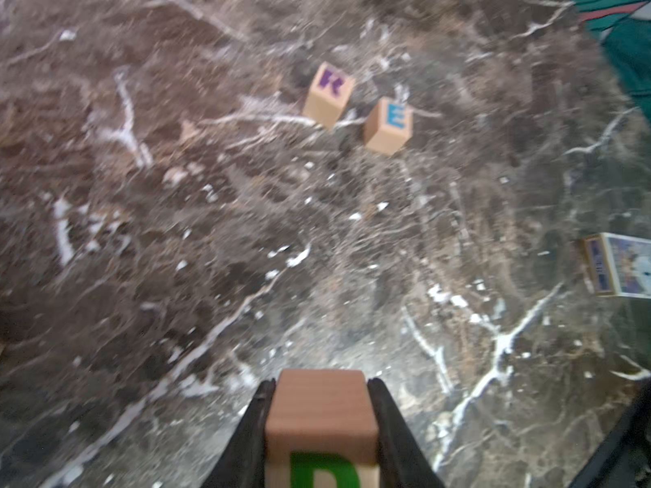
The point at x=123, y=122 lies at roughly 18.4 centimetres from the camera.
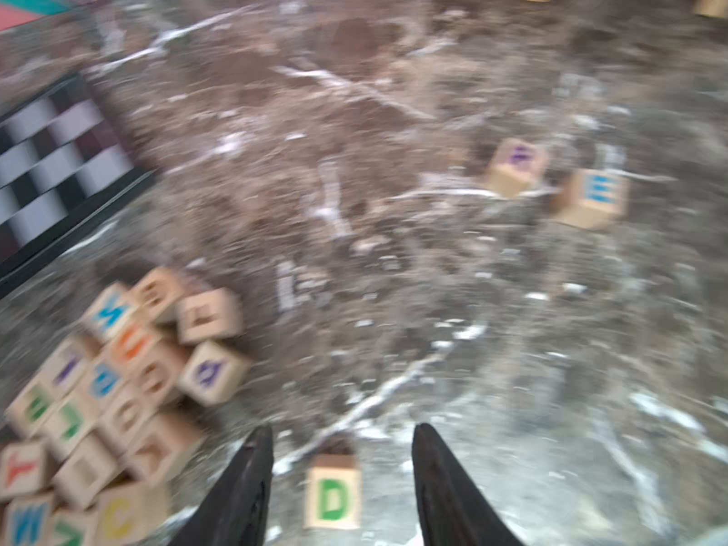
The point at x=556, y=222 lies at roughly 26.2 centimetres from the camera.
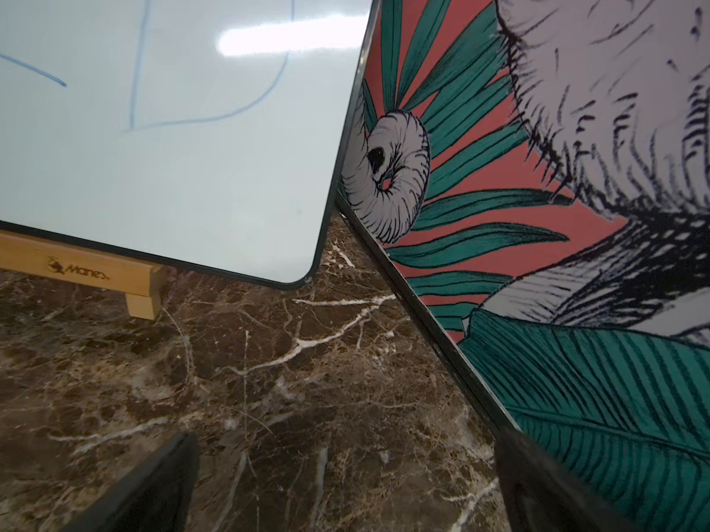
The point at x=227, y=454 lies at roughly 18.7 centimetres from the camera.
